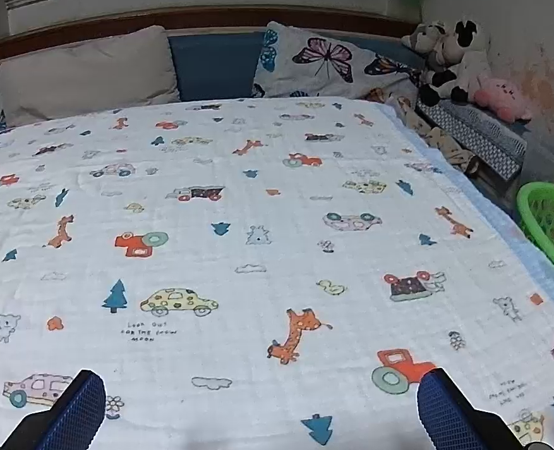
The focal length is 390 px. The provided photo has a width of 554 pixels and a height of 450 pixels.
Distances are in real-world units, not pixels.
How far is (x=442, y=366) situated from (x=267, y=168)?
283 mm

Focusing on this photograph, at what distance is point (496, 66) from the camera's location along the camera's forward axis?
4.084ft

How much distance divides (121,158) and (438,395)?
0.44 meters

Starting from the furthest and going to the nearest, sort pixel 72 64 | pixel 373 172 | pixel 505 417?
1. pixel 72 64
2. pixel 373 172
3. pixel 505 417

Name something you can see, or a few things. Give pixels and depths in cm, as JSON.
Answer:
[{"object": "blanket", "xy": [228, 289], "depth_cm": 27.0}]

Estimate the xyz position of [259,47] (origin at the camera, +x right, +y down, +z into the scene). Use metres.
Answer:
(-0.054, -0.627, 1.273)

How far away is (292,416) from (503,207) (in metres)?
1.06

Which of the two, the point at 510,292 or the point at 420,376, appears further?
the point at 510,292

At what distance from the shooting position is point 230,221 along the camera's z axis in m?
0.34

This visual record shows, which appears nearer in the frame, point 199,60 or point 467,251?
point 467,251

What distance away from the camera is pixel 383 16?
69.72 inches

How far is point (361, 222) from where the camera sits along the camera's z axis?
0.35 metres

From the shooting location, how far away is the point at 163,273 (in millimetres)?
279

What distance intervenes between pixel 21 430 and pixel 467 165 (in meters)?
1.29

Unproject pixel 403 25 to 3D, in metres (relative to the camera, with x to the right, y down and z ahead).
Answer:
(0.608, -0.961, 1.618)

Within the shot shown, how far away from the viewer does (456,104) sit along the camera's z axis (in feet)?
4.14

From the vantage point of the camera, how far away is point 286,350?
22.8 centimetres

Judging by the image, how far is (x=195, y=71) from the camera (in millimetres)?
1264
